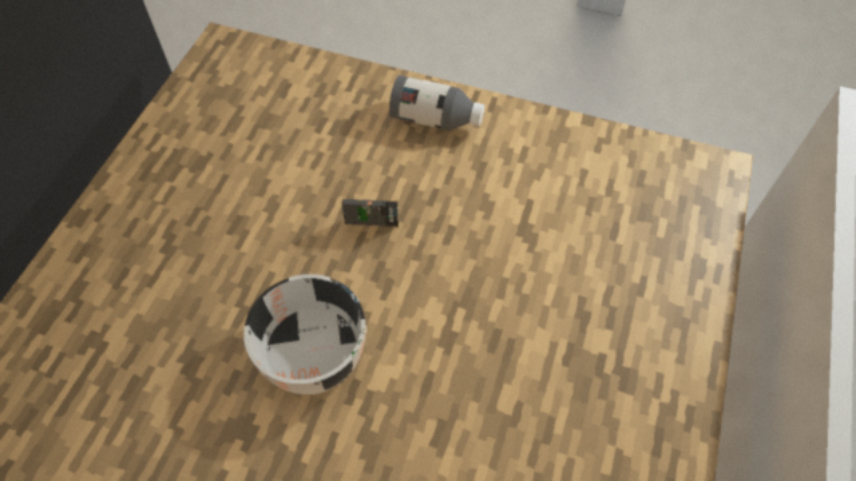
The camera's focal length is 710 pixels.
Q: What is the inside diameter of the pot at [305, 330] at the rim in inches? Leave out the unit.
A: 4.8
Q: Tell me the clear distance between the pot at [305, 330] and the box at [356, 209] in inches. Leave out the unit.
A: 4.3
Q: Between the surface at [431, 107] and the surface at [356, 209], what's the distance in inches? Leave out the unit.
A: 7.3
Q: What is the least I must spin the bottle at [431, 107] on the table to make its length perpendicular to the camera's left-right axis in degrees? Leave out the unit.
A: 74
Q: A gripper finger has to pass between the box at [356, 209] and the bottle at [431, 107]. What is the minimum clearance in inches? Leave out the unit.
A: 6.0
